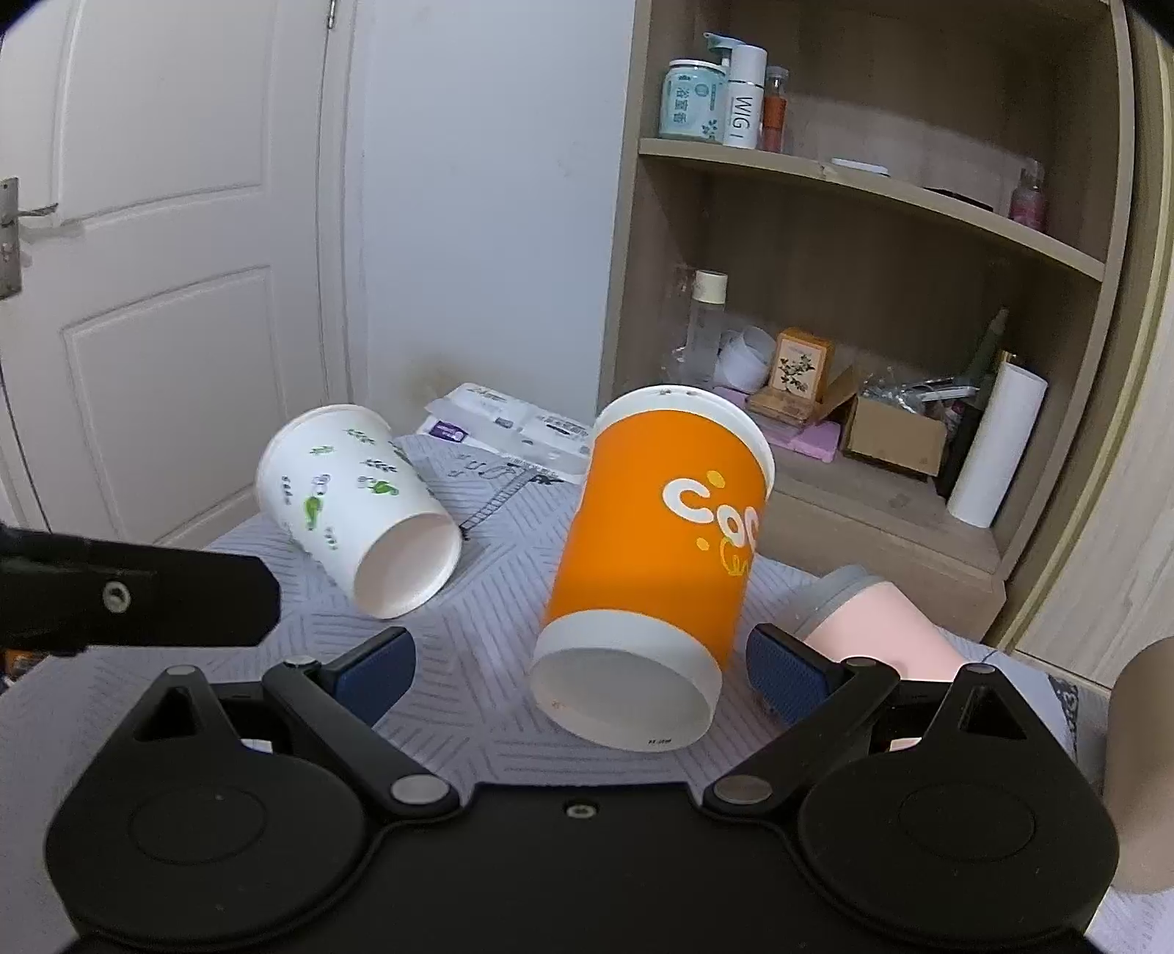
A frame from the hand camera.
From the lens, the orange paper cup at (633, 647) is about 14.5 centimeters away.
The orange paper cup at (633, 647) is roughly 6.3 centimeters across.
